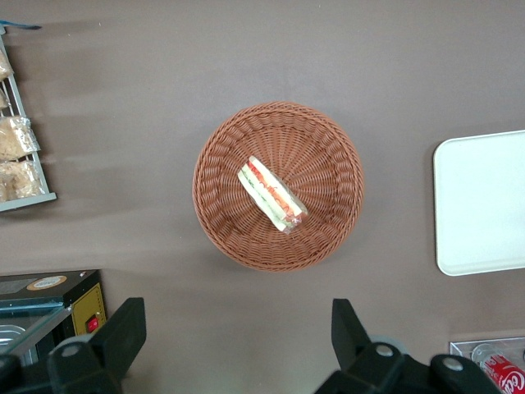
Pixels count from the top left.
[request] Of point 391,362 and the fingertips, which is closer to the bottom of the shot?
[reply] point 391,362
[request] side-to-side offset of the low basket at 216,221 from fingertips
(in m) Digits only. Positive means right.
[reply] -0.073
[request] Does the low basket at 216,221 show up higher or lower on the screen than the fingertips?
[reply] higher
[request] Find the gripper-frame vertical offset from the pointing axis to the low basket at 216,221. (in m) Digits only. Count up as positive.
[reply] -0.052
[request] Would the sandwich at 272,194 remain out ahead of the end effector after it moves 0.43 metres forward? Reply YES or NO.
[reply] NO
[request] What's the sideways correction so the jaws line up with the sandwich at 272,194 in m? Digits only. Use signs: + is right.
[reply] 0.027
